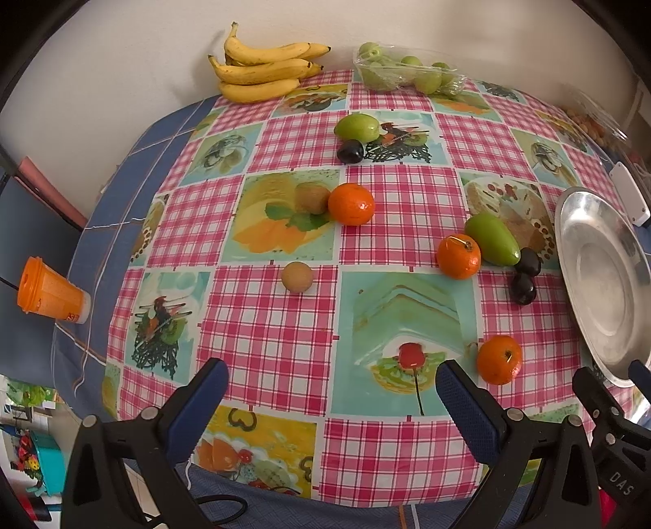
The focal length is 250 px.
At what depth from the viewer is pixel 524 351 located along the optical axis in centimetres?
16.0

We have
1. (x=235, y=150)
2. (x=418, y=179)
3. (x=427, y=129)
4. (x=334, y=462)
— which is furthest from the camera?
(x=235, y=150)

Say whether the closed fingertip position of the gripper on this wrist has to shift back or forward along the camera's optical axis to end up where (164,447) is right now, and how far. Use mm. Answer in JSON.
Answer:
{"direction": "back", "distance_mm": 78}

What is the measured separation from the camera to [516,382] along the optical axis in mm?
153

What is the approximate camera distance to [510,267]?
0.189 metres

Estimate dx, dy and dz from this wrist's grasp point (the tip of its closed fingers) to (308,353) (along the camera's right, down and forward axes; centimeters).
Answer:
(-1.7, 1.8, 6.0)

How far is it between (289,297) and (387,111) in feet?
0.958

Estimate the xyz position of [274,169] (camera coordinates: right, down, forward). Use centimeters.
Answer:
(-6.7, -14.1, 27.2)

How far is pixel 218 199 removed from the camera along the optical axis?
271 millimetres

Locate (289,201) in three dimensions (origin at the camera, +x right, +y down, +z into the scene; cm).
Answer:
(-4.2, -8.9, 25.0)

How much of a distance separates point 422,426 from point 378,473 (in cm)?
4.9

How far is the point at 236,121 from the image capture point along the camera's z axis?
338 mm

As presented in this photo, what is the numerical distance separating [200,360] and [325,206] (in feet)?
0.603

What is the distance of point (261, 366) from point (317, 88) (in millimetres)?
454

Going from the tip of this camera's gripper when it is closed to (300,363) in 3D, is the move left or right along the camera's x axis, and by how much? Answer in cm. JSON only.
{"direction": "left", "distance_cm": 2.3}

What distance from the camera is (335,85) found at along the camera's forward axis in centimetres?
34.5

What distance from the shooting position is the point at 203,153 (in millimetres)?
320

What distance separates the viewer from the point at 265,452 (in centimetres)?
16.3

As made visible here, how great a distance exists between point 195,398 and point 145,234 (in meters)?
0.319

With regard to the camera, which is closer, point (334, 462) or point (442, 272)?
point (334, 462)

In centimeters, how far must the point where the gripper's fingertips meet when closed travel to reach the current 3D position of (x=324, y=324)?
6.8

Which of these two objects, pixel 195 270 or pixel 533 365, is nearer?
pixel 533 365

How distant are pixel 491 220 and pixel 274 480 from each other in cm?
27.8

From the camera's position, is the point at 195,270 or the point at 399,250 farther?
the point at 195,270

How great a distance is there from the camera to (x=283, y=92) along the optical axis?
1.118 ft

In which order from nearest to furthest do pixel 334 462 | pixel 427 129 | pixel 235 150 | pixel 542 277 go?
pixel 334 462
pixel 542 277
pixel 427 129
pixel 235 150

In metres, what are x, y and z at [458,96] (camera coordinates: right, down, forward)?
(0.222, -0.327, 0.294)
